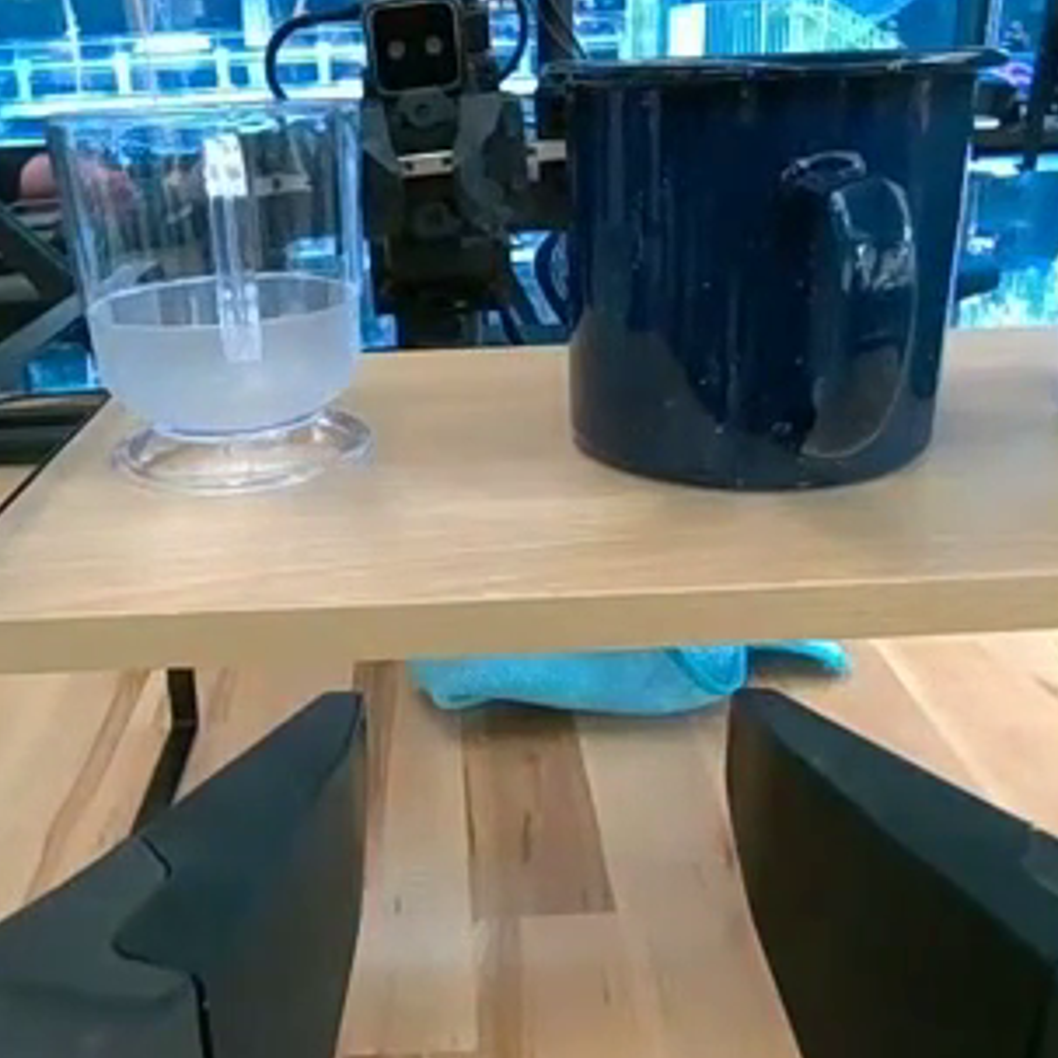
To push the glossy black handled mug off the farther of the photo's left and right edges, which side of it do I poke, left or right?
Answer:
right
Suppose I mirror this picture across its horizontal axis. Would the glossy black handled mug then appear on the left or right?
Answer:
right
